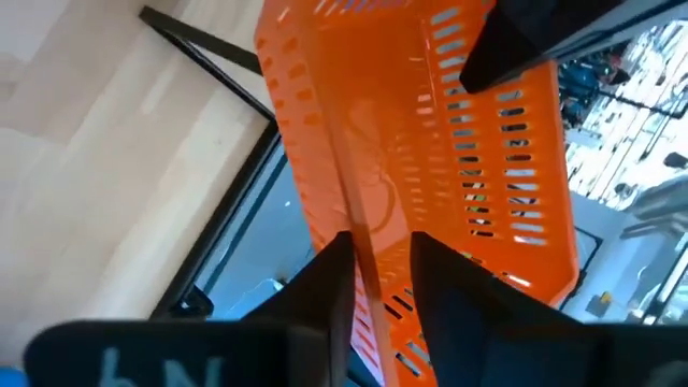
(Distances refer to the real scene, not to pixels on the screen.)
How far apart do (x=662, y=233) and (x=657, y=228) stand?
68 millimetres

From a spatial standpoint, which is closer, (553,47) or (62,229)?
(553,47)

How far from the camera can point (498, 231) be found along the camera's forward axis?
0.196m

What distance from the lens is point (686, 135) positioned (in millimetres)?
3247

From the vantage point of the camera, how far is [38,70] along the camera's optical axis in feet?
0.800

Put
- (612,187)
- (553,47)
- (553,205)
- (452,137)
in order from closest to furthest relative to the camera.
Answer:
(553,47)
(553,205)
(452,137)
(612,187)

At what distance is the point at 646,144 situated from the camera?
3427mm

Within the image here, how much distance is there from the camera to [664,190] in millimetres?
3383

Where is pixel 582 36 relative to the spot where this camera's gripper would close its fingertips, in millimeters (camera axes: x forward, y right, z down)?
(18, 78, -76)

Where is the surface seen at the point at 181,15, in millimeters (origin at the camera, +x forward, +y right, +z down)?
(272, -125, -138)

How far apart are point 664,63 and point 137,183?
14.136 feet

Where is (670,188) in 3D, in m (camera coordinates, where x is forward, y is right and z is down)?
(3.368, 3.198, -0.032)

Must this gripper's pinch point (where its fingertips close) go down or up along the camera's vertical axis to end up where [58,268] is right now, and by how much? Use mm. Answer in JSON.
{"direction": "down", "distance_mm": 53}

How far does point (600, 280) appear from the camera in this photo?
3.540 meters

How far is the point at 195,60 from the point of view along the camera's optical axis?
1.091 feet

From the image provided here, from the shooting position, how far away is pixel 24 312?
32.2cm

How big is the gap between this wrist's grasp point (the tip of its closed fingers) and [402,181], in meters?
0.107

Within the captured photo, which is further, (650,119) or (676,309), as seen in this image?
(650,119)

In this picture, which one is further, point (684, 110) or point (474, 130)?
point (684, 110)

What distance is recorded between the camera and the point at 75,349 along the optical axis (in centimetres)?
3.6

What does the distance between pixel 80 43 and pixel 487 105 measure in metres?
0.286

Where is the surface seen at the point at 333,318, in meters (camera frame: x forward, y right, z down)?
(0.067, -0.001, 0.024)

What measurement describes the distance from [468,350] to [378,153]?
0.472 feet

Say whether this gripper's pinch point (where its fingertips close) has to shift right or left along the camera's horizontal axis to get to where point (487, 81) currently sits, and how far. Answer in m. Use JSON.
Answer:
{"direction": "right", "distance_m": 0.056}

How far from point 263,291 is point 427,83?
8.241 ft

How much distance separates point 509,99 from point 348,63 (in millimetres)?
82

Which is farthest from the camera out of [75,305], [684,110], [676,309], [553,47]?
[684,110]
